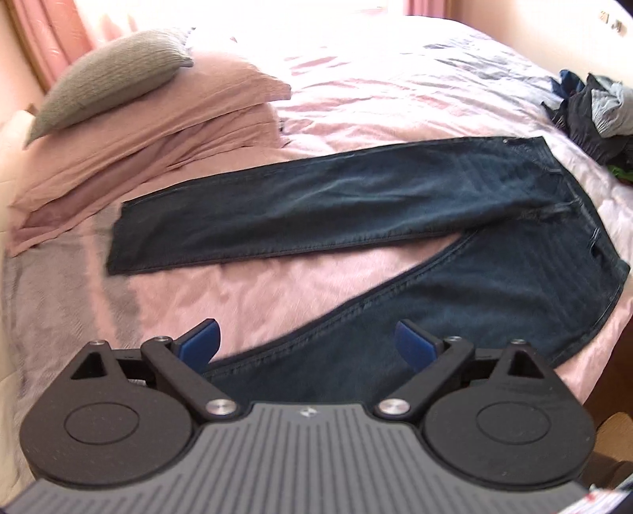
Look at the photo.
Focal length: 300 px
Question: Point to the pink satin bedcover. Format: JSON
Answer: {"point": [376, 99]}

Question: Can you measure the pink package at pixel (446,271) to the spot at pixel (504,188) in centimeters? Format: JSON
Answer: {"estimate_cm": null}

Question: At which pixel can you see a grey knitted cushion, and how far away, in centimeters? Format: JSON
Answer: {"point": [115, 75], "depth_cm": 41.8}

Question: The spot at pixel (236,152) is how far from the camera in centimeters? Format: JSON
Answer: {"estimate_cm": 58.5}

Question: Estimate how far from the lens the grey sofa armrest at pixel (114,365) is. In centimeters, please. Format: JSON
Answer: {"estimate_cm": null}

